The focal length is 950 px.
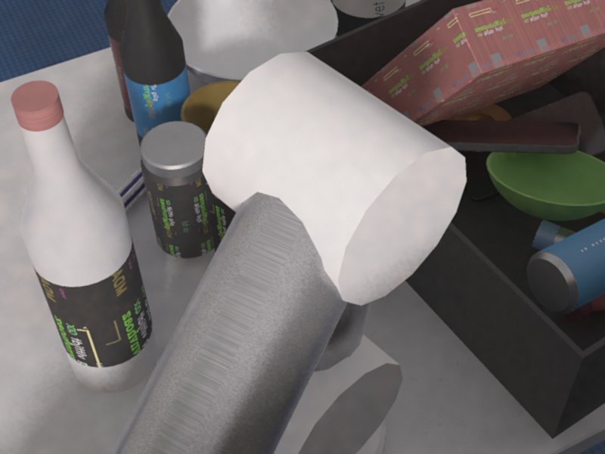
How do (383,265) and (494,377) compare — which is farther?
(494,377)

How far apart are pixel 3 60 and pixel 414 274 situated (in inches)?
60.59

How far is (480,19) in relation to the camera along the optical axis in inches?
30.77

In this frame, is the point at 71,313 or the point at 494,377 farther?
the point at 494,377

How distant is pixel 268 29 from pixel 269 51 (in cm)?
3.6

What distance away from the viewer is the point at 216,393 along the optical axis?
502 millimetres

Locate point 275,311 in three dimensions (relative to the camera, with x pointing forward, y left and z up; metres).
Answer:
(0.513, 0.015, -0.046)

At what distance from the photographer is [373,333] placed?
2.754 ft

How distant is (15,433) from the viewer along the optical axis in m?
0.782

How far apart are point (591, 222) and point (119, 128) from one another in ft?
1.634

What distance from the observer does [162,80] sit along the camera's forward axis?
2.908ft

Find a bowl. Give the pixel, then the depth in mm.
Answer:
(248, 32), 1111 mm

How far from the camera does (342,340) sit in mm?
616

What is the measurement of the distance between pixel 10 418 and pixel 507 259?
1.524 ft

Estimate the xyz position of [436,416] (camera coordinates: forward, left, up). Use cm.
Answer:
(78.4, -11.1, -15.7)

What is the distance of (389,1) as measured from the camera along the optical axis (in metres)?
1.059

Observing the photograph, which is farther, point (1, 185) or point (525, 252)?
point (1, 185)

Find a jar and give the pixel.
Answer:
[177,188]

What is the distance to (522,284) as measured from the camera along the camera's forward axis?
86.5cm
